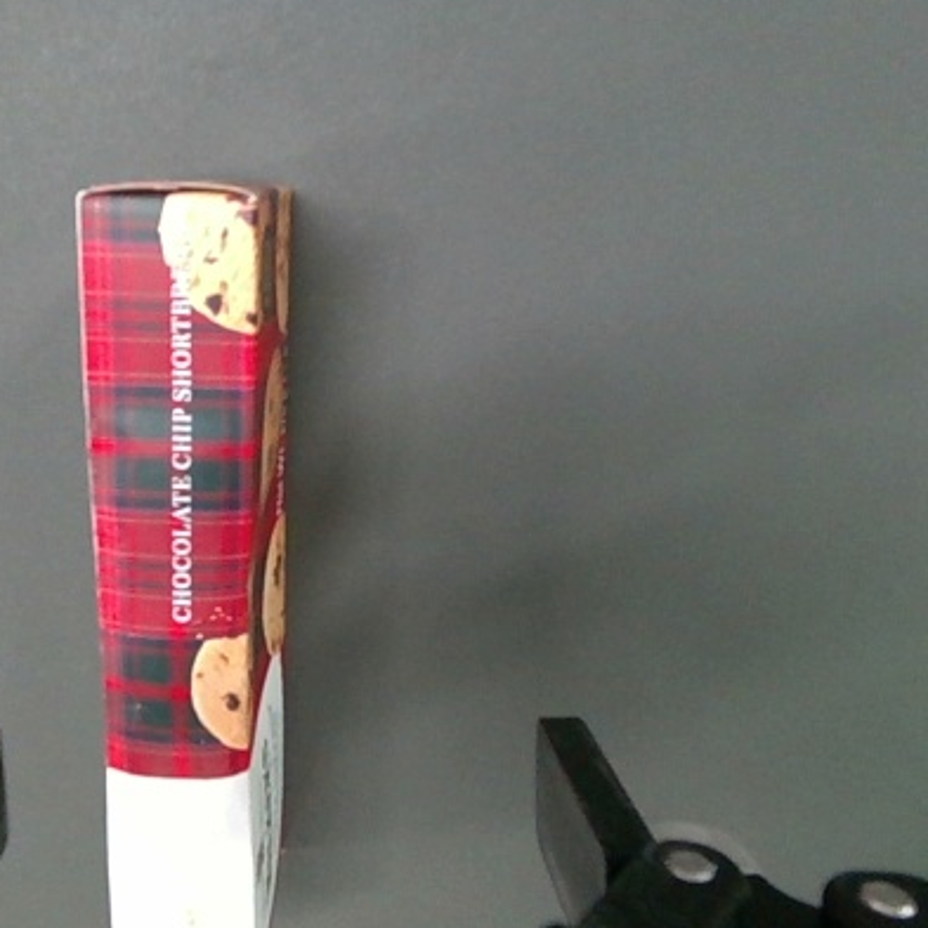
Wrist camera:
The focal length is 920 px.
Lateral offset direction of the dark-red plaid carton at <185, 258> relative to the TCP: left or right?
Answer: It's left for the dark-red plaid carton at <185, 258>.
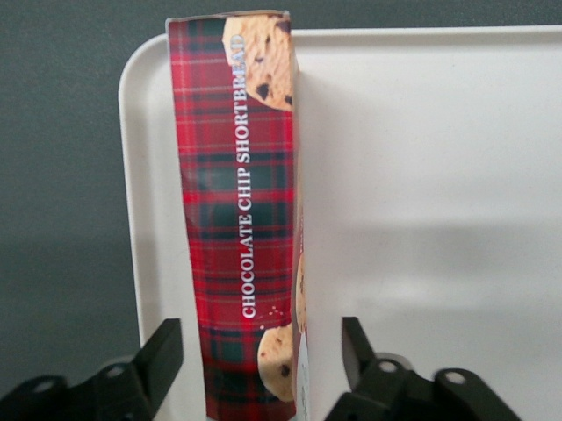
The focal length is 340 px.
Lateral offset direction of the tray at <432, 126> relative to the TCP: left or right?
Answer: It's right for the tray at <432, 126>.
